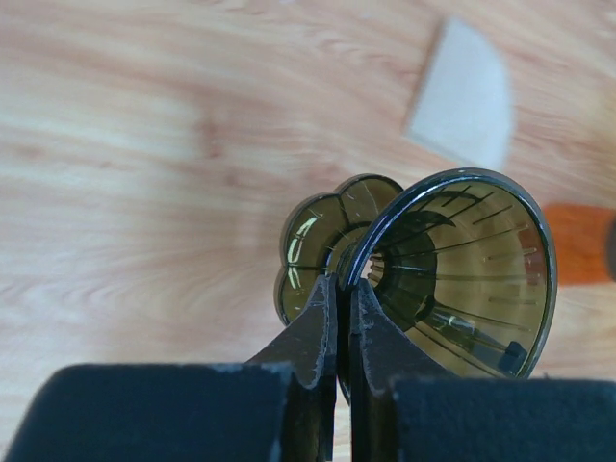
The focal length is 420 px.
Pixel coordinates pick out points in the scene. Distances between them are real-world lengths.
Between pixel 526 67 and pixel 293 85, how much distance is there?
26.2 cm

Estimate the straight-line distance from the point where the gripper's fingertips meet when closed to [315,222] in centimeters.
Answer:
3.9

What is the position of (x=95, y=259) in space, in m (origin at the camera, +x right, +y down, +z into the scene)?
(-0.128, 0.017, 0.265)

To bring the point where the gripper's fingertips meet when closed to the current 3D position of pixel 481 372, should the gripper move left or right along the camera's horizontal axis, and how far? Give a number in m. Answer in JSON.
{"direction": "right", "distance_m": 0.061}

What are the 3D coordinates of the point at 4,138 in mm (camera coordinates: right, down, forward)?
(-169, -52, 248)

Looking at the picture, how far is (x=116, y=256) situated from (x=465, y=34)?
0.332 metres

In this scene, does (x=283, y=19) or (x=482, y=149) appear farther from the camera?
(x=482, y=149)

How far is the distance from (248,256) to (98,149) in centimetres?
11.5

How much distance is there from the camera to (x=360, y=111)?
0.335 metres

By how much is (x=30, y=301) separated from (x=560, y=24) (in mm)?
541

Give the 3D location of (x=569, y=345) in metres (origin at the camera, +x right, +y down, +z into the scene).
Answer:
(0.294, 0.129, 0.438)

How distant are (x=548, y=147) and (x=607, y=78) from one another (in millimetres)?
144

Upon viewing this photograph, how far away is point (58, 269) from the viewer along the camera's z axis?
0.258 m

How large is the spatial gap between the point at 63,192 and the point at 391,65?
25.9 cm

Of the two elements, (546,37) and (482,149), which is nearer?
(482,149)

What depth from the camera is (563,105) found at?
0.433m

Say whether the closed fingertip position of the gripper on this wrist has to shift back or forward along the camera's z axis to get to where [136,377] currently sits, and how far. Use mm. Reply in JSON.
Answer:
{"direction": "back", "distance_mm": 115}

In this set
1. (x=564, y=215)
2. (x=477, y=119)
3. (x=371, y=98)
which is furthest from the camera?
(x=564, y=215)

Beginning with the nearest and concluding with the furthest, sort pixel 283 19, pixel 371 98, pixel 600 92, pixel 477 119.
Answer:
pixel 283 19, pixel 371 98, pixel 477 119, pixel 600 92

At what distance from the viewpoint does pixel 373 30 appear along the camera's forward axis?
34.0 cm

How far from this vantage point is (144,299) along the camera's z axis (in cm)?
27.5

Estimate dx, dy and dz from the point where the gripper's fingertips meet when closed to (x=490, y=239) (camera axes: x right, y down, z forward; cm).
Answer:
(6.6, -1.5, 2.6)

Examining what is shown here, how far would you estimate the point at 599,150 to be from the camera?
458 mm

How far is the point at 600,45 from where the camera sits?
45.8 cm

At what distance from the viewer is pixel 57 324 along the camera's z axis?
25.8 centimetres

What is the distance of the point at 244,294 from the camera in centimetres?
30.0

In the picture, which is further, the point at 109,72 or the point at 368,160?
the point at 368,160
